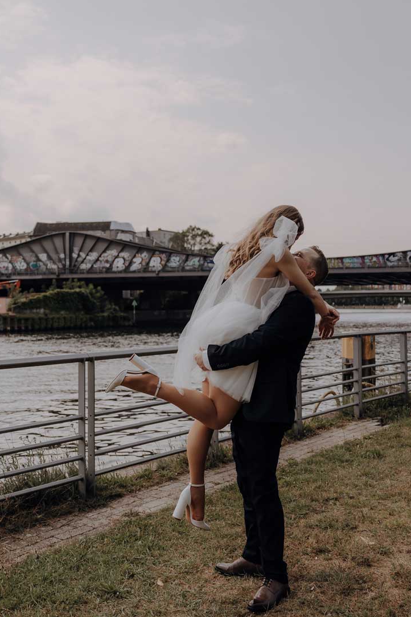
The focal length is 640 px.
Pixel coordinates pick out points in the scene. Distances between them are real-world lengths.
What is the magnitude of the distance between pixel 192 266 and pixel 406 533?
239 ft

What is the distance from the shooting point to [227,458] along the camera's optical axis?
6515 mm

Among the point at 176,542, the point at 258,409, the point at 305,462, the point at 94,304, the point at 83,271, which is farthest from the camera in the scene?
the point at 83,271

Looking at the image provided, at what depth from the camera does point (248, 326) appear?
314cm

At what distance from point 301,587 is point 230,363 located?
1319 millimetres

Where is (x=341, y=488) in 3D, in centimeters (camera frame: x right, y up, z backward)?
(110, -146, -526)

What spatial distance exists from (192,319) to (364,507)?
2.27 m

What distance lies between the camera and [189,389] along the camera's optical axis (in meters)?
3.22

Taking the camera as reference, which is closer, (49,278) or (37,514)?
(37,514)

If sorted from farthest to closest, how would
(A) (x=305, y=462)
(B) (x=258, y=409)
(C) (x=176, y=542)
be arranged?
(A) (x=305, y=462) → (C) (x=176, y=542) → (B) (x=258, y=409)

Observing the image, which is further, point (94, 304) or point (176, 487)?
point (94, 304)

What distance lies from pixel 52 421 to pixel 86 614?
209 centimetres

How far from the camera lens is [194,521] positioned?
341cm

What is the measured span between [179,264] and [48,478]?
73.3 m

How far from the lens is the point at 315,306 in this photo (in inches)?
126

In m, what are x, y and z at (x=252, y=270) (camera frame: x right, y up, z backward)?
(0.23, 0.19, -3.15)

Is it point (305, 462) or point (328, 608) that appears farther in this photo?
point (305, 462)

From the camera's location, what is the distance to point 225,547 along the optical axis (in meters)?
4.01

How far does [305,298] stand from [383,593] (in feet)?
5.20

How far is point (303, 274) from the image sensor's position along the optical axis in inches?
125

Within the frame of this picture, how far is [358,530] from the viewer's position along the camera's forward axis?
431 centimetres

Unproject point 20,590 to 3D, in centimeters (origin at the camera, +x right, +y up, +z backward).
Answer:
(-98, -149, -340)

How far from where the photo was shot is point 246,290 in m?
3.22
